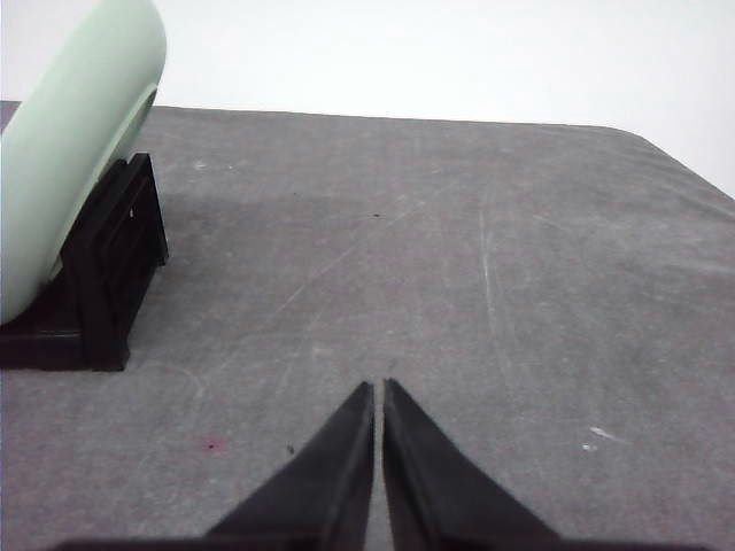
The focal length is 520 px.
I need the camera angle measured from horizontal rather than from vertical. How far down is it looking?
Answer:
33 deg.
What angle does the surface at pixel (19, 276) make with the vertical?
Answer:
29 deg.
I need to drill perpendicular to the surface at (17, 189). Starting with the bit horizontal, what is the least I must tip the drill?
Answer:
3 deg.
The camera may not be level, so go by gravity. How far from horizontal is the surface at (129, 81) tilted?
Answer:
82 deg.
